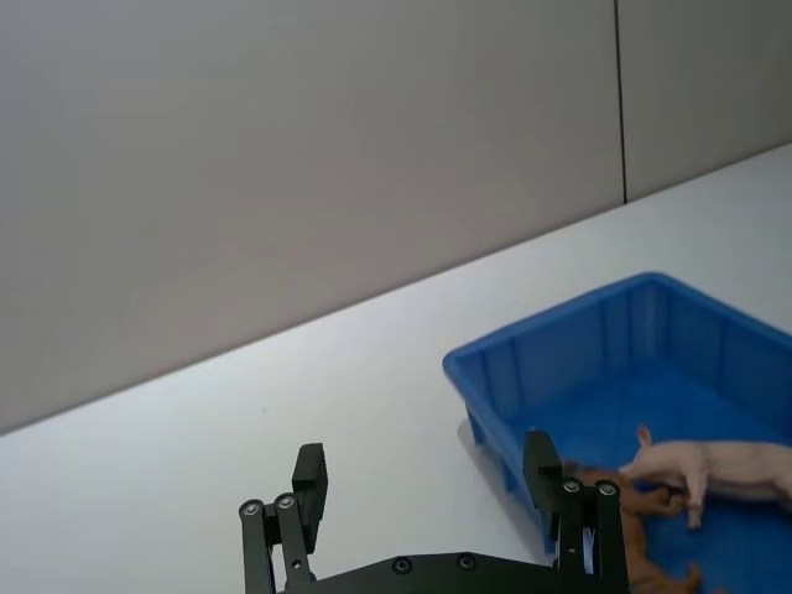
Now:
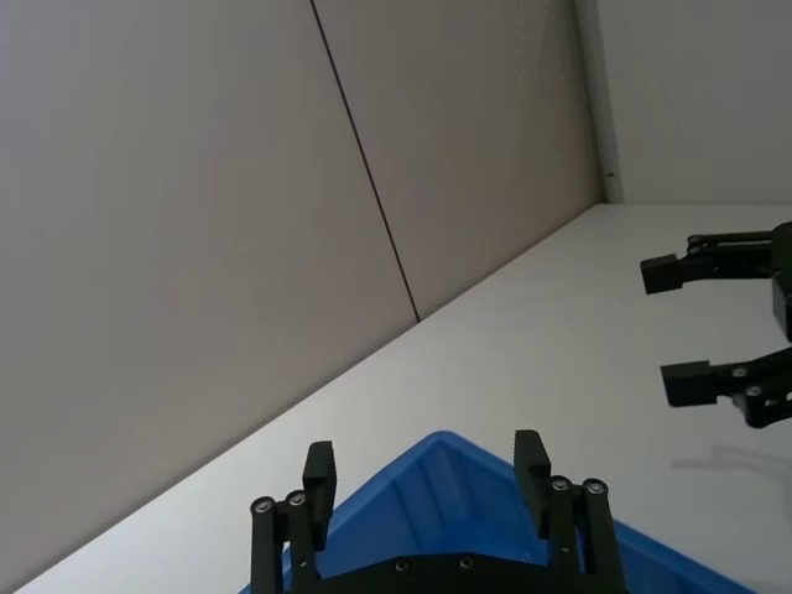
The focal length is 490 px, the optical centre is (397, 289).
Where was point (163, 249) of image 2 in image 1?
[415, 81]
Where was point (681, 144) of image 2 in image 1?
out of view
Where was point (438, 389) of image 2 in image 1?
[639, 260]
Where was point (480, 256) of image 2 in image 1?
[711, 148]
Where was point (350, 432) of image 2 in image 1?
[544, 279]
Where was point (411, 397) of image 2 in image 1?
[609, 262]
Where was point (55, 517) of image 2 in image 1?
[303, 287]
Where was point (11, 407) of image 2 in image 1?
[288, 193]
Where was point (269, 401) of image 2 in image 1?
[471, 242]
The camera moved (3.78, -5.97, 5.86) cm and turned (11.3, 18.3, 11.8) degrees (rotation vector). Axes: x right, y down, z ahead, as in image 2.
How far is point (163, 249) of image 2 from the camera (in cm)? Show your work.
Same point in image 1: (415, 81)
Lens distortion: small
Without the rotation = (415, 81) rotated by (-11.3, -18.3, -11.8) degrees = (226, 197)
Parallax in x = 226 - 163 = 63 px
Pixels from centre = 226 - 397 = -171 px
Depth = (focal length * move right - pixels from centre * move ahead) / parallax = (490 * 3.78 - (-171) * 5.86) / 63 = (1852.2 - (-1002.06)) / 63 = 2854.26 / 63 = 45.3 cm
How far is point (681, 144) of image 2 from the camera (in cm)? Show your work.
Same point in image 1: out of view, so can't triangulate
Depth ≈ 72.0 cm
